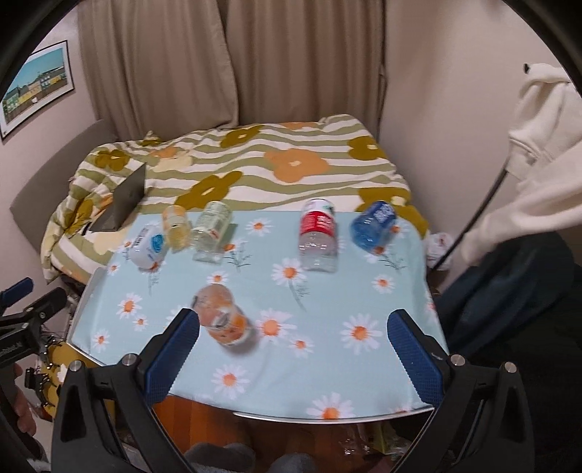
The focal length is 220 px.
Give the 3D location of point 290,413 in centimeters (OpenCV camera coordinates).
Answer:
(-0.2, 21.9, 23.6)

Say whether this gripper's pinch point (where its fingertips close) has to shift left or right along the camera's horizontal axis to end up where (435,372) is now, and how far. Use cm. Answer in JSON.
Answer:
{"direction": "right", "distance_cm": 5.2}

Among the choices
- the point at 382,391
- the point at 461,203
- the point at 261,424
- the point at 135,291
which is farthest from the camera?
the point at 261,424

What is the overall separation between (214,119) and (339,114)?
2.844ft

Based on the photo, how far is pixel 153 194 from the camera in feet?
3.02

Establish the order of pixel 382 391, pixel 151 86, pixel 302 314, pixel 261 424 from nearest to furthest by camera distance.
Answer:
pixel 382 391 → pixel 302 314 → pixel 261 424 → pixel 151 86

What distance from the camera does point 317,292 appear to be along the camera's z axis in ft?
1.19

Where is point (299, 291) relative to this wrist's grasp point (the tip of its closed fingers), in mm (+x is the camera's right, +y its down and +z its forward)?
(12, 36, 233)

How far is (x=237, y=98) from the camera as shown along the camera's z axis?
1162 mm

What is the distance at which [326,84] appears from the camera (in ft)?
4.07

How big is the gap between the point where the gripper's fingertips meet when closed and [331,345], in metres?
0.21

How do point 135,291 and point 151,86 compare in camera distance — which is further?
point 151,86

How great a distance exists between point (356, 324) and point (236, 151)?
3.435 ft

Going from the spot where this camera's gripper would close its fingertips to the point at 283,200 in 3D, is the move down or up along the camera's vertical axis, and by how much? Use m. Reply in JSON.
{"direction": "up", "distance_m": 0.201}

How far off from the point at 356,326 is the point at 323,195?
1.507 feet

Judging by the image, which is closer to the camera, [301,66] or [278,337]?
[278,337]

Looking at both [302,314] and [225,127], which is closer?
[302,314]

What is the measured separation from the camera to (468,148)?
0.53 metres

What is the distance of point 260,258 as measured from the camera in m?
0.41

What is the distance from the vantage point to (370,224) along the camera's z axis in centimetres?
37.7

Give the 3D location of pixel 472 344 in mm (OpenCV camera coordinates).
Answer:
(289, 154, 245)

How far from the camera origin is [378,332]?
0.31m

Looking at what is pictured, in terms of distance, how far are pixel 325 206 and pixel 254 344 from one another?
10.52 inches

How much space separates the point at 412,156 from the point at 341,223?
820mm

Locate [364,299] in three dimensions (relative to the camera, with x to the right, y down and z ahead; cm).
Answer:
(11.9, 8.6, 34.6)

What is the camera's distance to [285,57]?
1052 millimetres

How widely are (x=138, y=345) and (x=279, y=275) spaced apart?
0.29 metres
